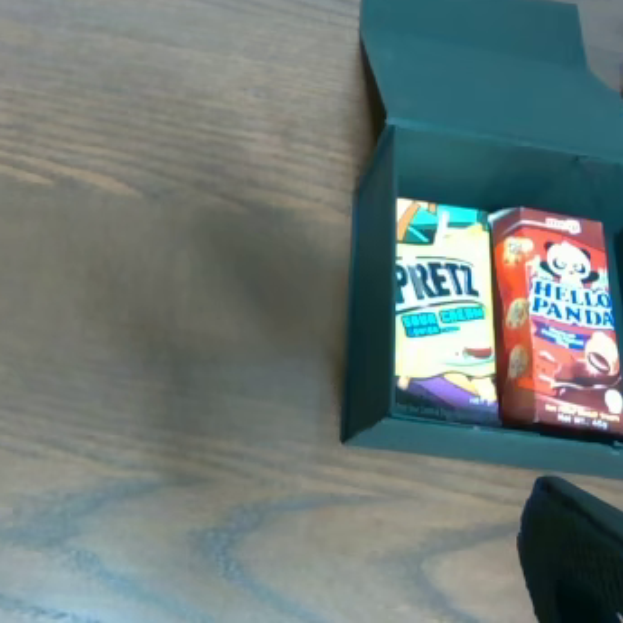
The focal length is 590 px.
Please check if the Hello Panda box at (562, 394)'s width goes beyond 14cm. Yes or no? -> No
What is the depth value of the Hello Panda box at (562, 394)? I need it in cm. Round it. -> 33cm
